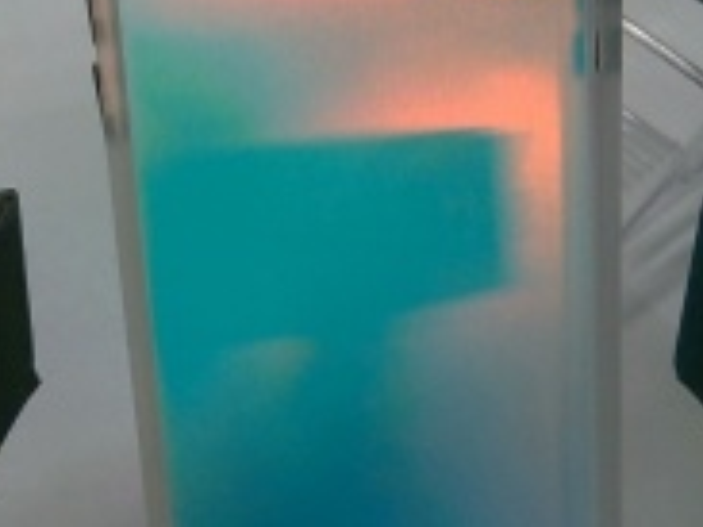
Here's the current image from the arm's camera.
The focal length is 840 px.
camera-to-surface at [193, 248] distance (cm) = 9.7
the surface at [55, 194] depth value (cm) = 23.3
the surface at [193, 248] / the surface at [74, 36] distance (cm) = 21.4
